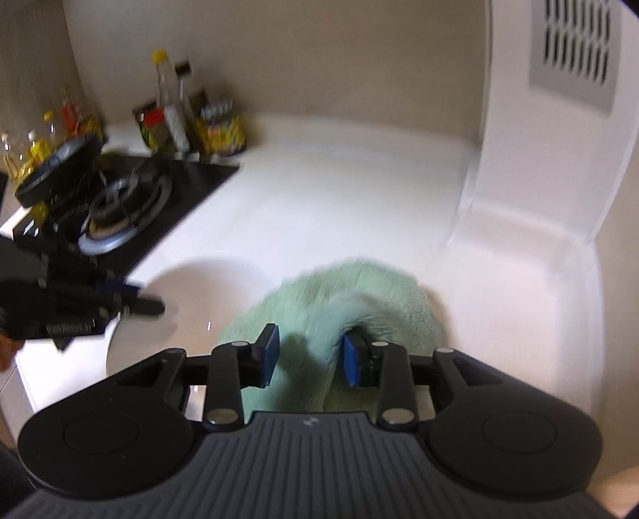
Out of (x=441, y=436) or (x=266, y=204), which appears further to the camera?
(x=266, y=204)

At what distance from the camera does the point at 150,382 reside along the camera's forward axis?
2.46 inches

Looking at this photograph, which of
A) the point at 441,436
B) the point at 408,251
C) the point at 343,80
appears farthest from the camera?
the point at 343,80

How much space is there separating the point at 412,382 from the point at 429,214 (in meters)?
0.24

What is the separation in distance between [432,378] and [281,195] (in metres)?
0.30

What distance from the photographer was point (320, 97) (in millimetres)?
351

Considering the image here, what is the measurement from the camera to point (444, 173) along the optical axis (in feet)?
1.05

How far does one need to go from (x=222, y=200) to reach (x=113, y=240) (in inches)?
7.56

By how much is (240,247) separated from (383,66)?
12.27 inches

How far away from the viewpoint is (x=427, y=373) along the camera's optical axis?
7.8 centimetres

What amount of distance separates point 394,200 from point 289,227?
0.424ft

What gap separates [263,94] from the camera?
37.7 centimetres

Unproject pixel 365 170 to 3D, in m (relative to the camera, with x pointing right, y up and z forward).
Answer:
(0.067, 0.130, 0.353)

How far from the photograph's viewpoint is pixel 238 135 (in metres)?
0.41

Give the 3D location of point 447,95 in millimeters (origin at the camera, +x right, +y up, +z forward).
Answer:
(176, 223, 262)

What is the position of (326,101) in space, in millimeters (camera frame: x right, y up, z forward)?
(13, 253, 352)

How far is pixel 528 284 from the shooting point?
0.18 meters

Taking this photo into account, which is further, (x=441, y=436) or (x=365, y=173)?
(x=365, y=173)

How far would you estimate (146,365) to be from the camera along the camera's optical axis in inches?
2.60

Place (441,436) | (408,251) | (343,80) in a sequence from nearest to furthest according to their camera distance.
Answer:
1. (441,436)
2. (408,251)
3. (343,80)

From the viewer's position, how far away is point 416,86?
0.28m

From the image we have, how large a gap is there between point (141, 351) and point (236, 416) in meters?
0.18

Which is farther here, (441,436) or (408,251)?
(408,251)
